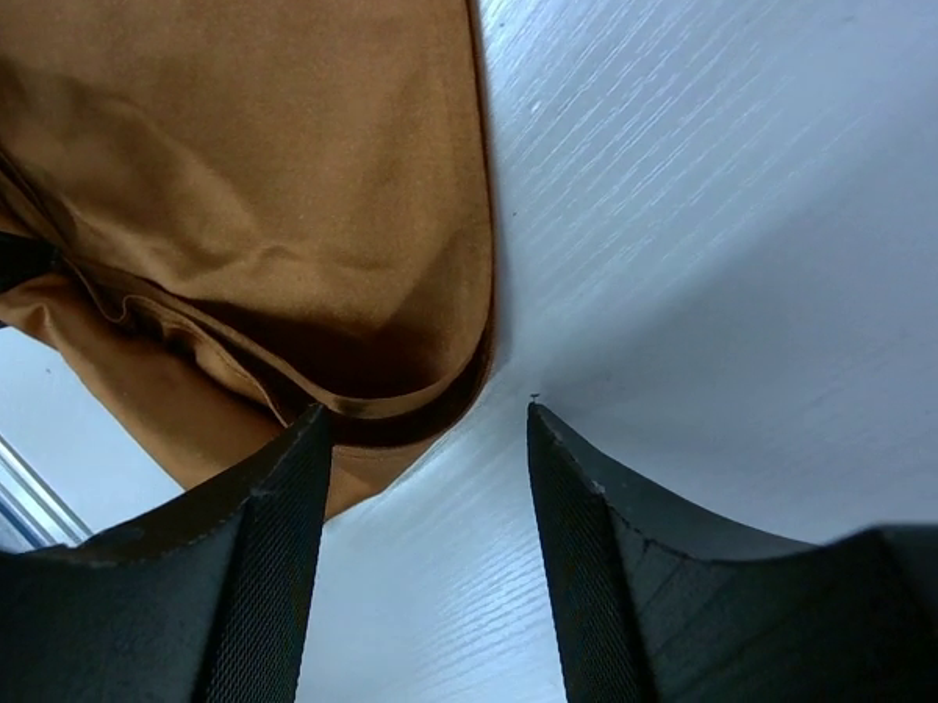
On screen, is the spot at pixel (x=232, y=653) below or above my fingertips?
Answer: below
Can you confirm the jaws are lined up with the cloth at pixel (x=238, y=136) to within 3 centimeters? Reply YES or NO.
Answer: NO
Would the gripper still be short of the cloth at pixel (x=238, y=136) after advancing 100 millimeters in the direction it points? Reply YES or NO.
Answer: NO
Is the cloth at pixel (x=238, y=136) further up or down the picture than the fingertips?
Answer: up
